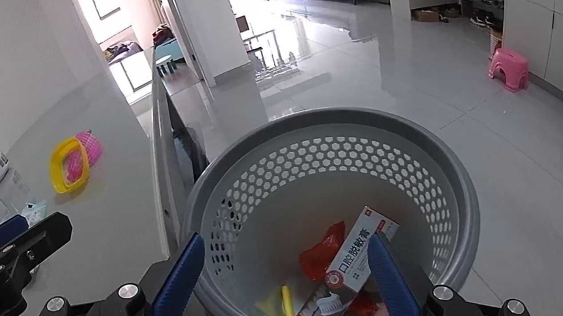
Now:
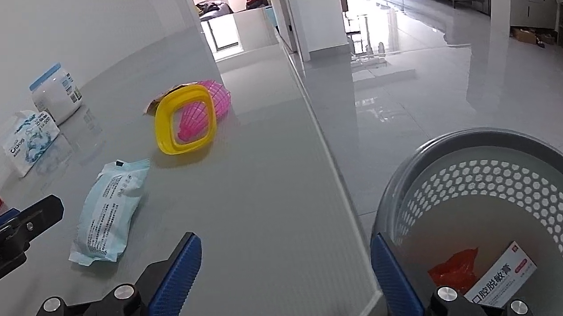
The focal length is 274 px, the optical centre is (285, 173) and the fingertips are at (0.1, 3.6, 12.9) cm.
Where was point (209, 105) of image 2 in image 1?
[82, 151]
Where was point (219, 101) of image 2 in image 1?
[90, 147]
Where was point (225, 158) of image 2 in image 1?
[104, 188]
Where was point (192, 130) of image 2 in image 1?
[75, 173]
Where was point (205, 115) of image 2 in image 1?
[82, 159]
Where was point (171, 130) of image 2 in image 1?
[62, 174]
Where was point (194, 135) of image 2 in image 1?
[77, 176]
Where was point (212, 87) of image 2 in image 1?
[83, 137]
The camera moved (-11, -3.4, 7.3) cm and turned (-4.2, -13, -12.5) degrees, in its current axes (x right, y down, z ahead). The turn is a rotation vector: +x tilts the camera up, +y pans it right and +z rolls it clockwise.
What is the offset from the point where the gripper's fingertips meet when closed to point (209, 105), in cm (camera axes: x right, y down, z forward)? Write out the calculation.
Match in image 1: (82, 151)
Lens distortion: too large to triangulate
Estimated depth ~ 26.8 cm
Right of the camera ~ -7.9 cm
Down from the camera ~ -7.0 cm
Offset = (right, down, depth) - fingertips = (-7.9, -7.0, 26.8) - (0.1, 3.6, 12.9) = (-8.0, -10.6, 13.9) cm
Between the fingers? no
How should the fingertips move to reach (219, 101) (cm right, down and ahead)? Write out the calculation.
Match in image 1: (90, 147)
Lens distortion: too large to triangulate
Estimated depth ~ 29.4 cm
Right of the camera ~ -7.4 cm
Down from the camera ~ -8.0 cm
Offset = (right, down, depth) - fingertips = (-7.4, -8.0, 29.4) - (0.1, 3.6, 12.9) = (-7.5, -11.6, 16.5) cm
Between the fingers? no
